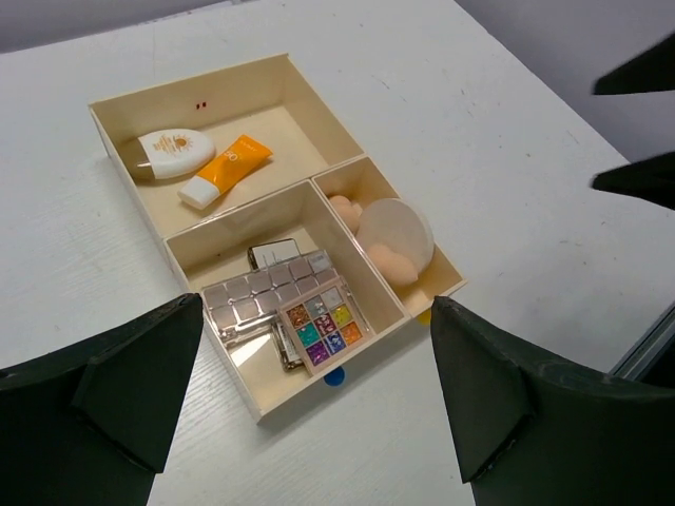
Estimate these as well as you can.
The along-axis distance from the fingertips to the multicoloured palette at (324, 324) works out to 115mm.
